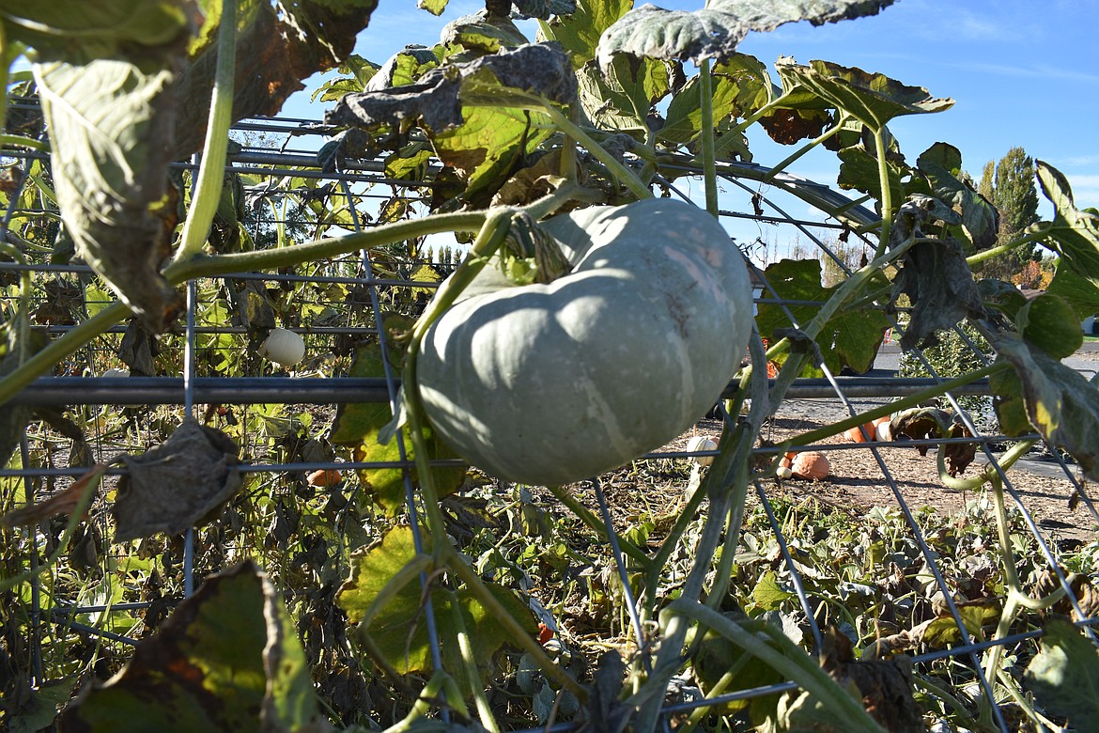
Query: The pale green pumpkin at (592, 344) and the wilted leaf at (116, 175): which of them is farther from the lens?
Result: The pale green pumpkin
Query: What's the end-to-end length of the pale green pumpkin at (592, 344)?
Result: 0.239 meters
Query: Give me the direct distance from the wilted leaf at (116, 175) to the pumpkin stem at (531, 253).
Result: 0.287 meters
